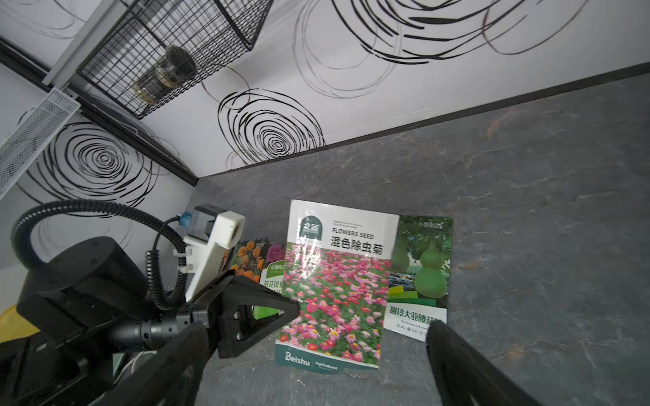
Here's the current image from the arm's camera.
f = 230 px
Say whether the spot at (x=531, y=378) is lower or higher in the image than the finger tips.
lower

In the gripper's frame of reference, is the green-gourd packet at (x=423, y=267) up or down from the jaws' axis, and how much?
0.152 metres down

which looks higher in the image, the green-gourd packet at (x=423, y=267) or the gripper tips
the green-gourd packet at (x=423, y=267)

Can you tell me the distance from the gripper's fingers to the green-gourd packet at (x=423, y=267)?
0.303 metres

